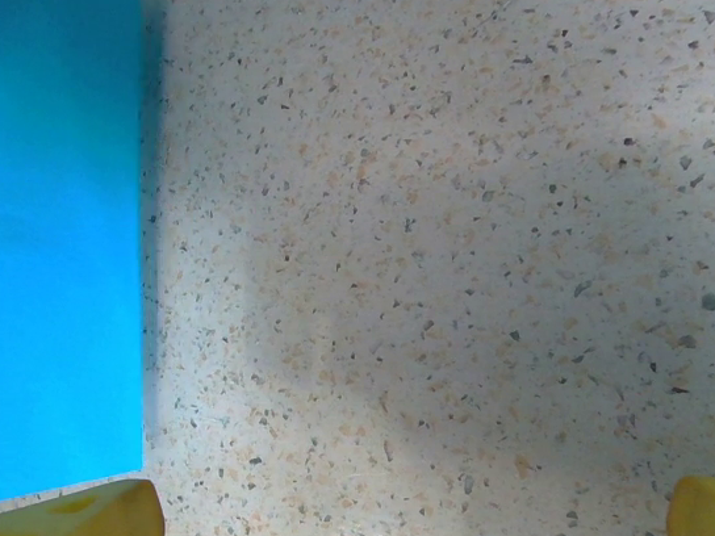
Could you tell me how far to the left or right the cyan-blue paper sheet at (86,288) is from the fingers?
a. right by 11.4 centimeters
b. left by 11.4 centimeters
b. left by 11.4 centimeters
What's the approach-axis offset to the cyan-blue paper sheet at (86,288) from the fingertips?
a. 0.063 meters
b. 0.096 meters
b. 0.096 meters
